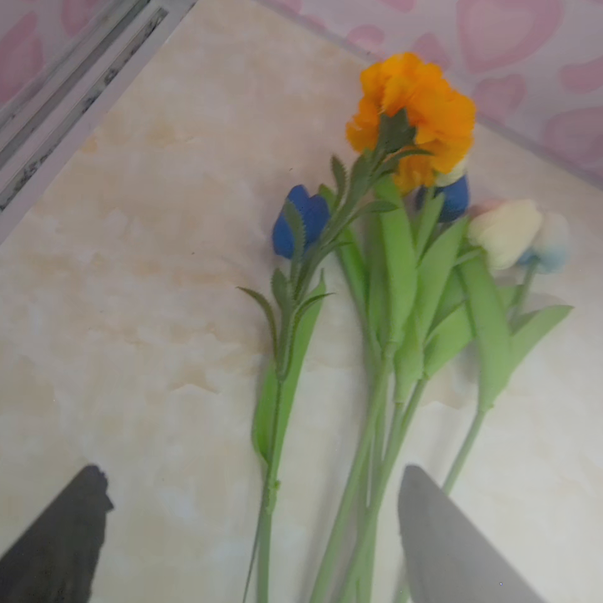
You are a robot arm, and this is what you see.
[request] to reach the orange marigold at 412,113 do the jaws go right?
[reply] Yes
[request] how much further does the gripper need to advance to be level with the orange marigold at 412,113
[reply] Measured along the approach axis, the fingertips are short of the orange marigold at 412,113 by 17.5 cm.
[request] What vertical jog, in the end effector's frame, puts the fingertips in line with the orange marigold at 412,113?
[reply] In the gripper's frame, the orange marigold at 412,113's up/down displacement from the approach line is 4.6 cm up.
